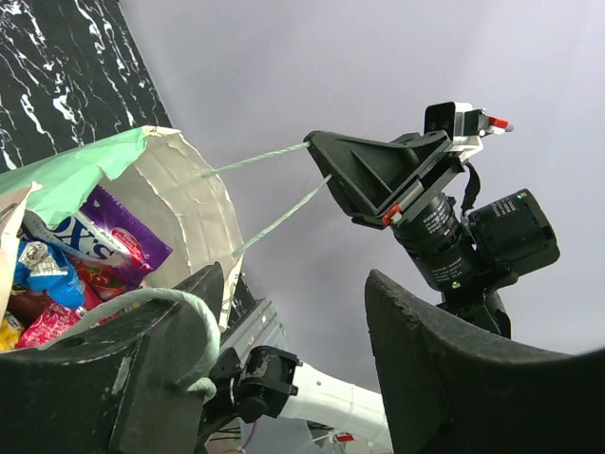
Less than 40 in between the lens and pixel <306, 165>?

Yep.

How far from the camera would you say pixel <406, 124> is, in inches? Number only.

26.3

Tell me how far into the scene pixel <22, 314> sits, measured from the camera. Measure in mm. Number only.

266

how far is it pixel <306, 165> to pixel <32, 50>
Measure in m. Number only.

0.457

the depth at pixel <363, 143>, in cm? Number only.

30.5

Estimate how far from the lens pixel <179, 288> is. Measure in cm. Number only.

11.6

